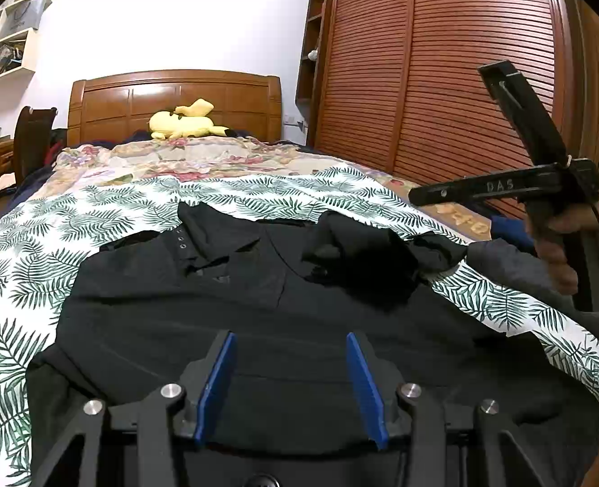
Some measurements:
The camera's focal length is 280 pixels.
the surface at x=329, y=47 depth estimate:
140.4 cm.
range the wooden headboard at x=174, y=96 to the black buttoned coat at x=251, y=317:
170.4 cm.
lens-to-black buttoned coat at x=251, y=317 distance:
26.8 cm.
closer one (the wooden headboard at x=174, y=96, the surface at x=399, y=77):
The surface at x=399, y=77.
